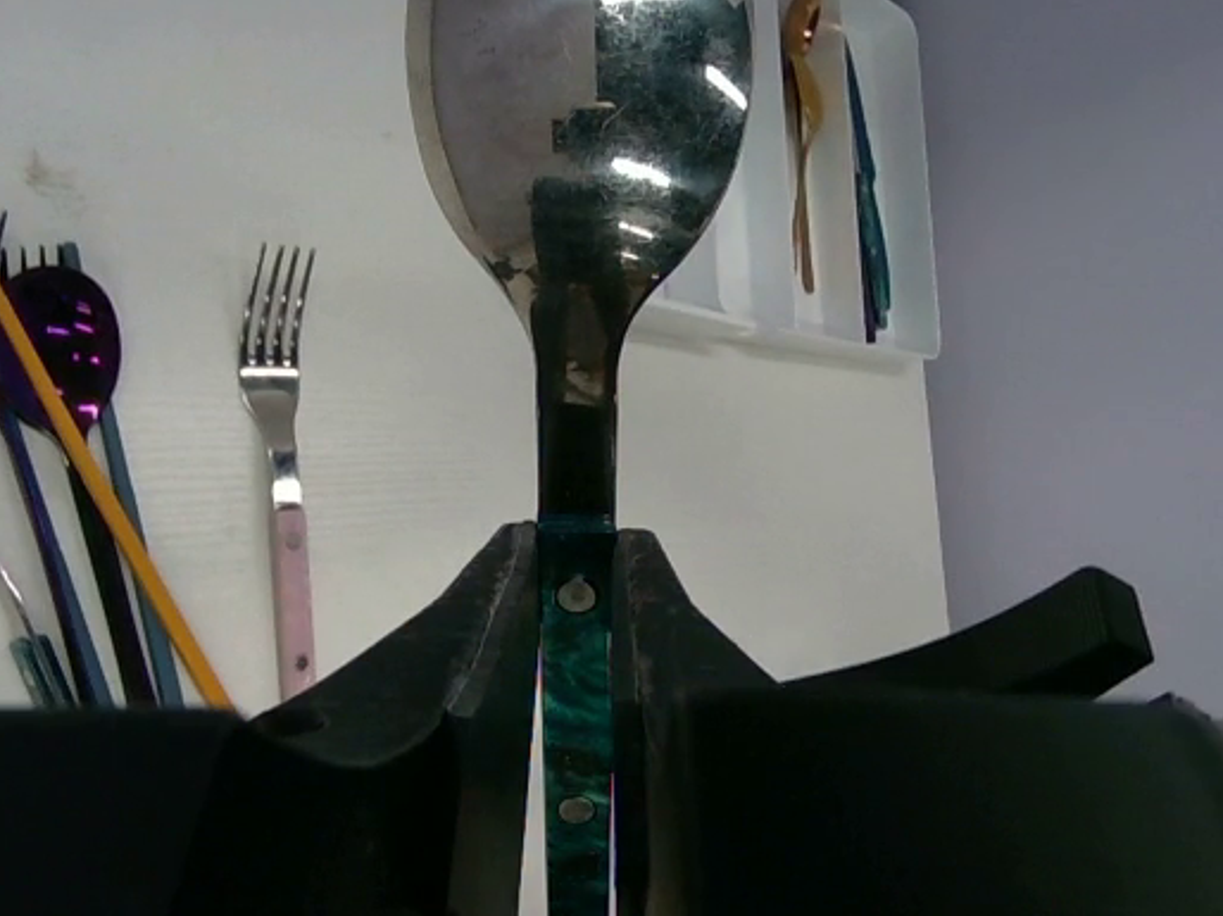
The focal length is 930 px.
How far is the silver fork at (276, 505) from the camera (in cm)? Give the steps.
True size ≈ 15.1 cm
Opposite edges: (275, 258), (277, 650)
Size in pixels = √((277 − 275)² + (650 − 258)²) = 392 px
Depth = focal length × true size / size in pixels = 930 × 15.1 / 392 = 35.8 cm
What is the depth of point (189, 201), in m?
0.341
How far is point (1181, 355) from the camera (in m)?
0.648
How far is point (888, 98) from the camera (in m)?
0.715
